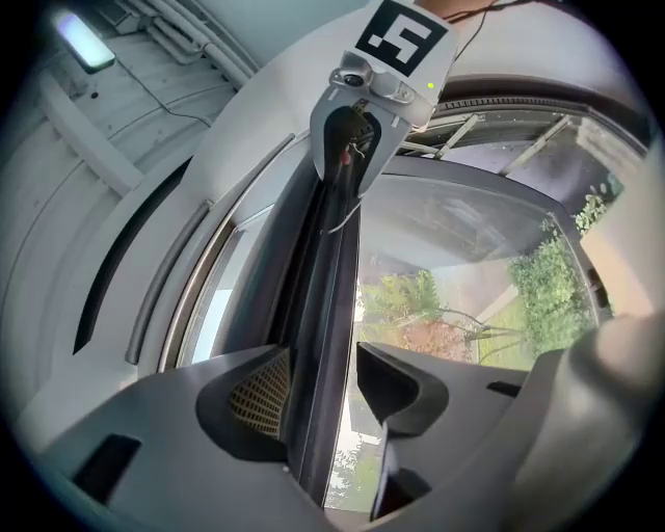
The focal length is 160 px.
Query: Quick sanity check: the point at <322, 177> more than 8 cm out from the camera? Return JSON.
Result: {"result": true}
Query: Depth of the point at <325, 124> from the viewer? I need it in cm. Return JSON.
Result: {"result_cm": 13.7}
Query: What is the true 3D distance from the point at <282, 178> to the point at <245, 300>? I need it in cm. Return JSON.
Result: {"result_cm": 49.3}
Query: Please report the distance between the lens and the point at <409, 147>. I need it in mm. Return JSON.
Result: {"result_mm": 308}
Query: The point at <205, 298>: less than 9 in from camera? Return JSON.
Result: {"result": false}
